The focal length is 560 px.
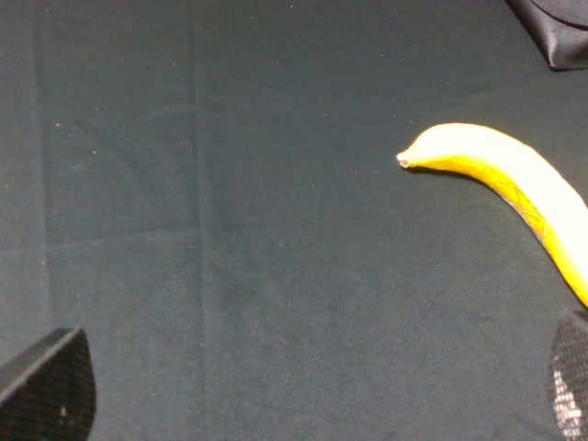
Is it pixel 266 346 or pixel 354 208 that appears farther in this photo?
pixel 354 208

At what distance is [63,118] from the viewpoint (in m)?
0.440

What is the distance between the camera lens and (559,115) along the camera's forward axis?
45.6 centimetres

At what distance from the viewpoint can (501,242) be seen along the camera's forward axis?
0.395 metres

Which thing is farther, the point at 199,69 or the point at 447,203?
the point at 199,69

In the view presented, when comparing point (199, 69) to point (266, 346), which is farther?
point (199, 69)

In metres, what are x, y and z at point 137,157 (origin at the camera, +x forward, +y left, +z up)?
(0.423, 0.118, 0.045)

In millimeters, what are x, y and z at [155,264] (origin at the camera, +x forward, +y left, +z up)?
(380, 93, -31)

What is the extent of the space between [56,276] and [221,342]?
0.120 m

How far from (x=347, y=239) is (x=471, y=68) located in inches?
7.94

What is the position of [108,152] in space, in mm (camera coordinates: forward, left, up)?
(425, 139, 49)

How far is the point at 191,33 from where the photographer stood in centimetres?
49.2

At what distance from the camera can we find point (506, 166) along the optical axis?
39.3cm

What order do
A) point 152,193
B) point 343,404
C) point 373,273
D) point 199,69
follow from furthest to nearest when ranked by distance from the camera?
1. point 199,69
2. point 152,193
3. point 373,273
4. point 343,404

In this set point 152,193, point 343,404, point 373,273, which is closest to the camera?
point 343,404

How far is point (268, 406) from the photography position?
0.335 m

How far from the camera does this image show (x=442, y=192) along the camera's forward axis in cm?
41.5

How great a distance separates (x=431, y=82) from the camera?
470mm

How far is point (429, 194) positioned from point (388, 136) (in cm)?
5.9

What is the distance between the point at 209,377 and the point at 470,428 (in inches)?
6.22

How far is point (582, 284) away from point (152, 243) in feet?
0.936

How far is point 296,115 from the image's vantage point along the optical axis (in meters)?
0.449

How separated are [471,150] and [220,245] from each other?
19.2 cm
